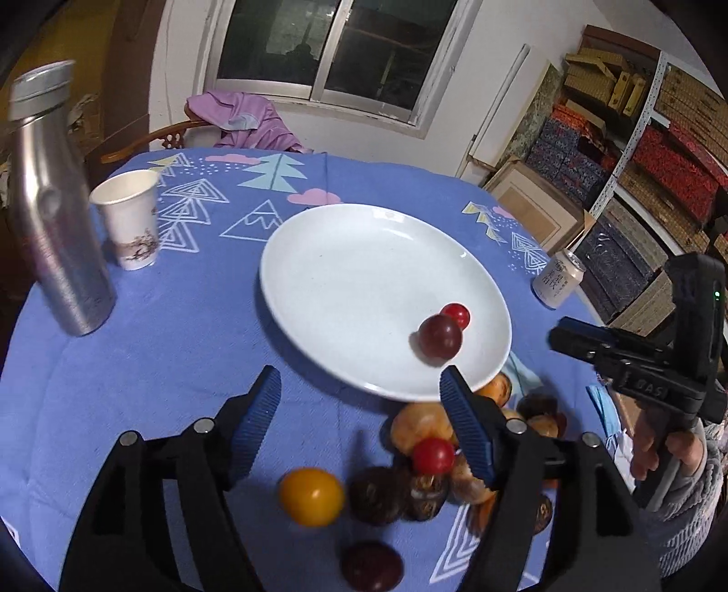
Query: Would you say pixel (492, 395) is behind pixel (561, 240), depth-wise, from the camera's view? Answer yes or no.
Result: no
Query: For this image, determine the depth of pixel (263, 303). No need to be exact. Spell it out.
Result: two hundred forty-three millimetres
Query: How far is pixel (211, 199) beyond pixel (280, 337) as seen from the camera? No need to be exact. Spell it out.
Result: ninety-eight millimetres
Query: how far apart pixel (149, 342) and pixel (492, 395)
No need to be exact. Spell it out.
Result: two hundred ninety millimetres
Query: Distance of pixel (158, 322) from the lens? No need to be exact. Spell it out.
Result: one hundred ninety-three millimetres
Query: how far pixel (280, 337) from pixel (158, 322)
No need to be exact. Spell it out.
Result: one hundred twelve millimetres
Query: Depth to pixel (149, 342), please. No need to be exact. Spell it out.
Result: one hundred seventy-nine millimetres
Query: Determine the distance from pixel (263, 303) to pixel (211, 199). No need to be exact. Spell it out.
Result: one hundred ninety-six millimetres
